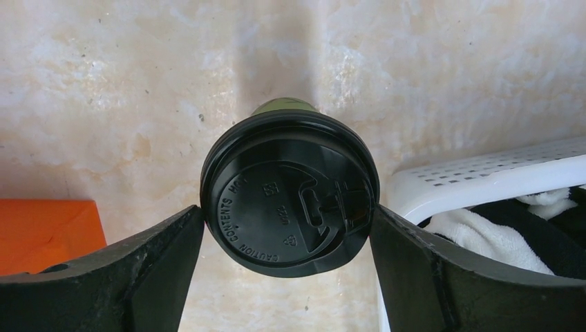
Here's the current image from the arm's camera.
closest between the point at (455,248) and the point at (94,158):
point at (455,248)
the point at (254,257) to the point at (195,233) straight line (cm):
3.0
the point at (504,30) depth (from camera) (cm):
22.2
the point at (195,233) z-depth (cm):
13.5
